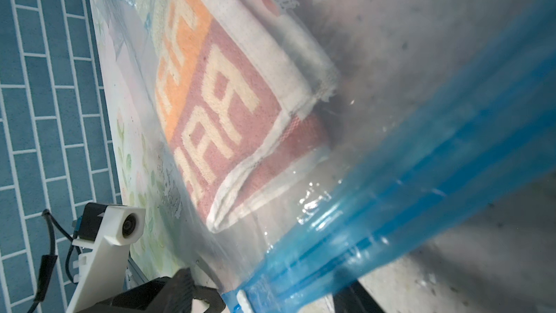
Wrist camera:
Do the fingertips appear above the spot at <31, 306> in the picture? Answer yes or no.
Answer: yes
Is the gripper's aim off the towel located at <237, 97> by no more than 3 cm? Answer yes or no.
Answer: no
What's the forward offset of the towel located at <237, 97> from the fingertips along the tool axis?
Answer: 0.052 m
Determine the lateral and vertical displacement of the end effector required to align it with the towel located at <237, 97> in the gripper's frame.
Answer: 0.010 m left, 0.054 m up
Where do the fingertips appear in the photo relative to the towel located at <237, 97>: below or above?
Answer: below
